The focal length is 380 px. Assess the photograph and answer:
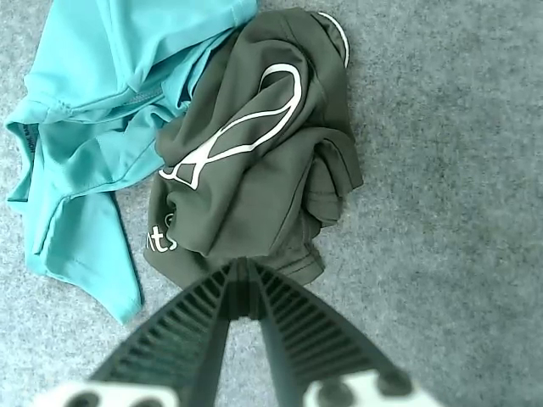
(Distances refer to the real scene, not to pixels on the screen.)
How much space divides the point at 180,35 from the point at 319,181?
4.48 inches

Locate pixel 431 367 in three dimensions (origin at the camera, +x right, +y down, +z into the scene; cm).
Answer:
(11.5, 11.4, 26.6)

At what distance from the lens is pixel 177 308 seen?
106mm

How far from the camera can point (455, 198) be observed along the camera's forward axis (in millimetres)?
248

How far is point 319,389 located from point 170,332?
3.9 centimetres

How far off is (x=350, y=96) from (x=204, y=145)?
0.099 m

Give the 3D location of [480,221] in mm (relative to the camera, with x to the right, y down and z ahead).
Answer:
(139, 13, 249)

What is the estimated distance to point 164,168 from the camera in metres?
0.222

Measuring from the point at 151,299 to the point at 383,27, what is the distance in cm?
22.4

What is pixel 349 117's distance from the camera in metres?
0.241

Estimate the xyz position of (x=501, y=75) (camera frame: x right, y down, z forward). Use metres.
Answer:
(0.145, -0.076, 0.236)

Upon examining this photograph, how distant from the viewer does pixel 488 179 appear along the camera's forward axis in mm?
246

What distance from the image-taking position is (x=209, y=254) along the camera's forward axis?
0.213m

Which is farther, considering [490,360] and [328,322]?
[490,360]

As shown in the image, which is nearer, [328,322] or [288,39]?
[328,322]

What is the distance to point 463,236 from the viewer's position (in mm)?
251

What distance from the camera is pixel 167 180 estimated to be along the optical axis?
0.716ft

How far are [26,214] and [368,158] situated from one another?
0.218 metres

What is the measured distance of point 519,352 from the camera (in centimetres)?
26.4

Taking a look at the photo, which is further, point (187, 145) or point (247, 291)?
point (187, 145)

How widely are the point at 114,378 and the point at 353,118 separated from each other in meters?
0.204
